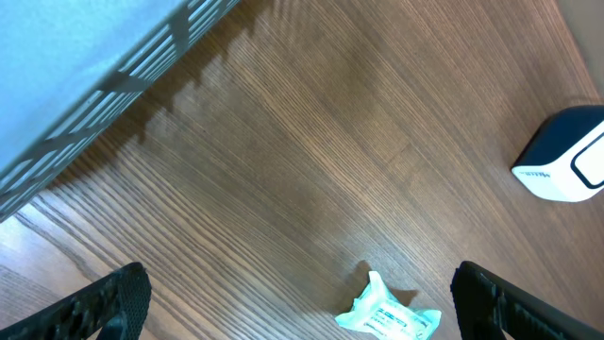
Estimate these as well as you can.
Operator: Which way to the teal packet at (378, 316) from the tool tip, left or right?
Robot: right
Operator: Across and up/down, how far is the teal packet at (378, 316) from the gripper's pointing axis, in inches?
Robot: right: 3.4 in, then down: 9.2 in
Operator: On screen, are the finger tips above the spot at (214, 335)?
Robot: yes
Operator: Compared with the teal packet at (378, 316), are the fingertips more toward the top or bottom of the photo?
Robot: top
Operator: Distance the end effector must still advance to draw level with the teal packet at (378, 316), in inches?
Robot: 6.7 in
